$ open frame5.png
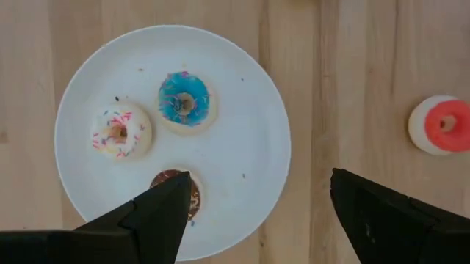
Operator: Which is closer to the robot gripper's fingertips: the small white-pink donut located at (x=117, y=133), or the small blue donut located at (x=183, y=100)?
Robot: small blue donut
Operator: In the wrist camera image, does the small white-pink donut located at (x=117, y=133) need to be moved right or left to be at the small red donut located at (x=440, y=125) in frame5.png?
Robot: right
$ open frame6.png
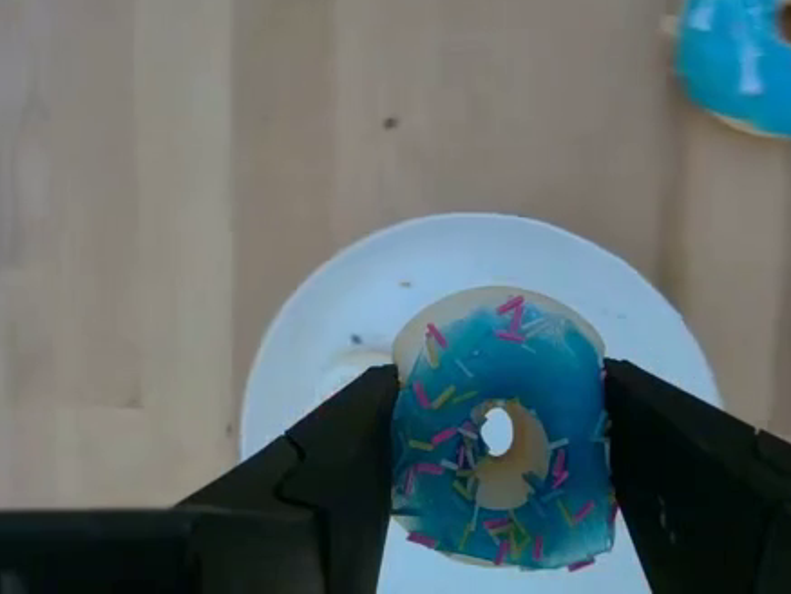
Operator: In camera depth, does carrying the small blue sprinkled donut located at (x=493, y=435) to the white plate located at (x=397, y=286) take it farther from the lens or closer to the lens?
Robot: farther
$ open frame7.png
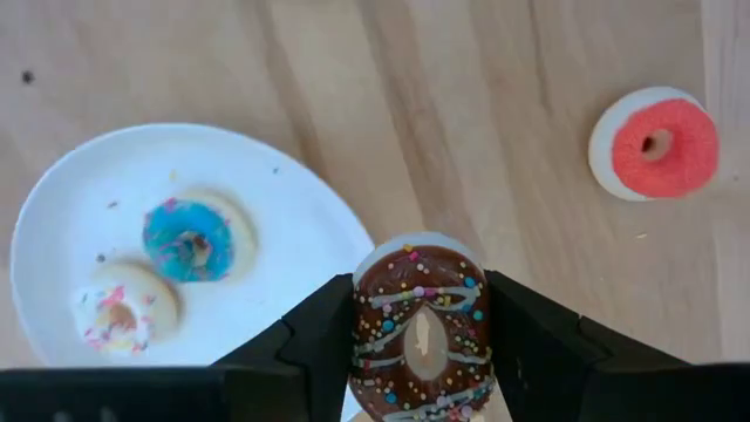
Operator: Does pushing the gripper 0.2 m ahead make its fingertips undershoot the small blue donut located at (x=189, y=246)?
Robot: no
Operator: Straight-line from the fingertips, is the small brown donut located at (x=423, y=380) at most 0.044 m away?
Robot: yes
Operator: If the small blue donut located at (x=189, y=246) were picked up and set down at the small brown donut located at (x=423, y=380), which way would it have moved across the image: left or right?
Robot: right
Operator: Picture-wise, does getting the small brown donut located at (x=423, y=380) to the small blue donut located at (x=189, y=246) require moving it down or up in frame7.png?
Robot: up
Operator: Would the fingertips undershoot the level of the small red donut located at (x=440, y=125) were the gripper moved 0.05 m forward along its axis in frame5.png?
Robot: yes
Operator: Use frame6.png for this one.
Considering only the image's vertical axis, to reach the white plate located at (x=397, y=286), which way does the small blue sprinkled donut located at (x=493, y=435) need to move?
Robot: up
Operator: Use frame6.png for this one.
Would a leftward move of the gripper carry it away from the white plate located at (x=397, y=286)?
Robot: no
